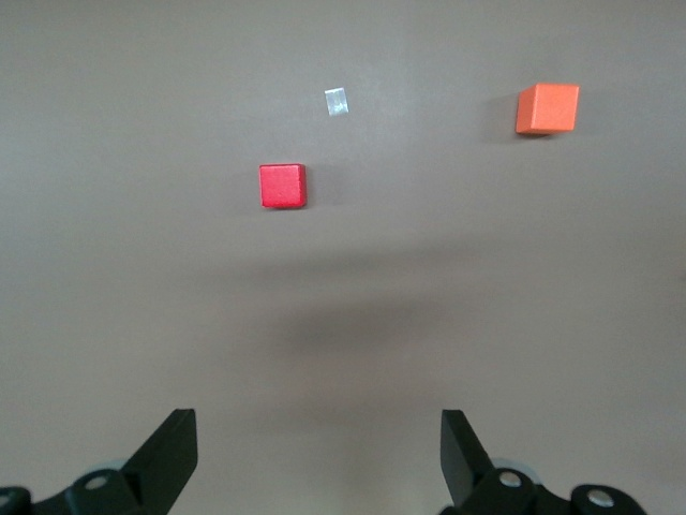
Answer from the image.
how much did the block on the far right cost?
can't tell from the photo
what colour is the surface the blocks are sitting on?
the surface is grey.
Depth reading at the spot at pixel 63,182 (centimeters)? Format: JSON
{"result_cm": 53.5}
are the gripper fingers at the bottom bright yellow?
no, they're black
